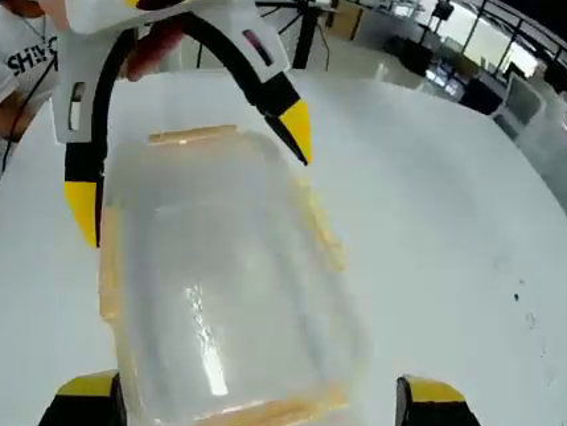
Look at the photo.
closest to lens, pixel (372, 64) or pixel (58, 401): pixel (58, 401)
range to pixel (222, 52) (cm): 14.2
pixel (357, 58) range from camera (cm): 329.1
